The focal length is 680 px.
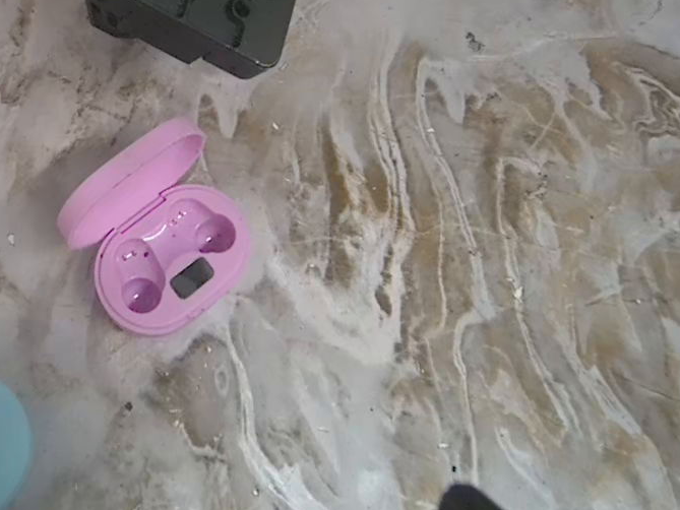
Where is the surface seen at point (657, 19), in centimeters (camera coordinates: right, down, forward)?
(12.8, -9.8, 35.3)

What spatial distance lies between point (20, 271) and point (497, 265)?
17.8cm

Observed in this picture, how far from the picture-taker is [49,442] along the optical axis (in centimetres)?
22.6

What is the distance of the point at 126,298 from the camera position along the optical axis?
0.232 m

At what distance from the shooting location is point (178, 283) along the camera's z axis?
23.7cm

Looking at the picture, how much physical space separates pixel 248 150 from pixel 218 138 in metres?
0.013

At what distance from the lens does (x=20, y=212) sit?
245mm

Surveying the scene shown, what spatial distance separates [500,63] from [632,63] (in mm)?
54

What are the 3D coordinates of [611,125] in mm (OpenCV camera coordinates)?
(102, -52, 328)

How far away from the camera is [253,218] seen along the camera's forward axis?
272 millimetres

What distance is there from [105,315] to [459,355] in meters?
0.126

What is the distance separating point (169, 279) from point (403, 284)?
8.9 centimetres

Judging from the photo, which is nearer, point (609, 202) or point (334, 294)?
point (334, 294)

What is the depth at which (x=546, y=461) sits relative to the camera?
0.907ft

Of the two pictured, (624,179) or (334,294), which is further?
(624,179)

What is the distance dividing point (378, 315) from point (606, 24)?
0.167 m

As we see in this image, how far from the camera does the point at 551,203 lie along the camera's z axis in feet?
1.014

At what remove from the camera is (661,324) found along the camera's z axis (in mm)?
305

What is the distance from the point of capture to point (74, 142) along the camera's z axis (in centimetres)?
25.9

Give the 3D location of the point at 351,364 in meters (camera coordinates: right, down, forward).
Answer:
(0.000, 0.035, 0.266)
